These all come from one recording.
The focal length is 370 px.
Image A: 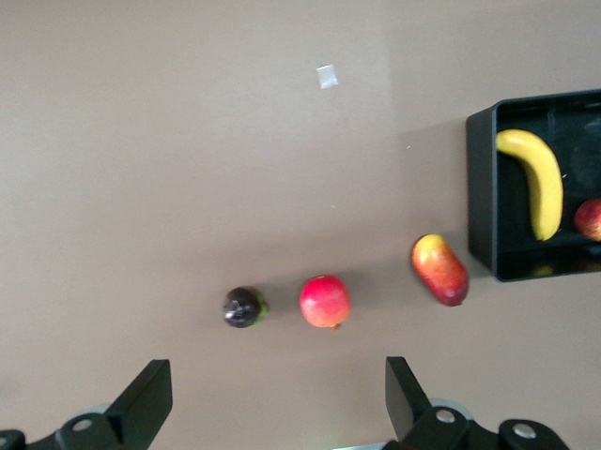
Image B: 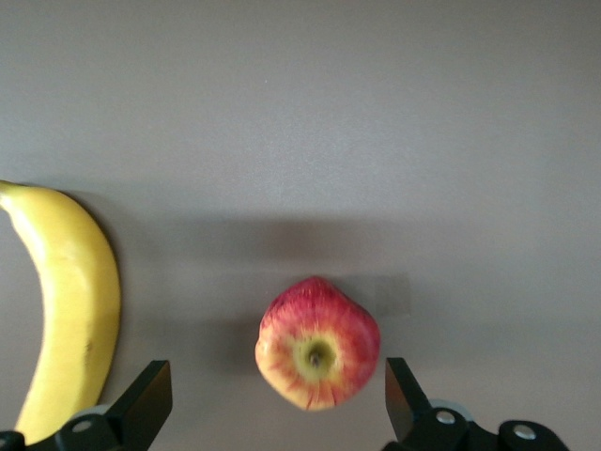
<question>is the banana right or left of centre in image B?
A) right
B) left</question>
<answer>B)</answer>
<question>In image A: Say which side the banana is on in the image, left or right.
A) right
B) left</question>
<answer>A)</answer>
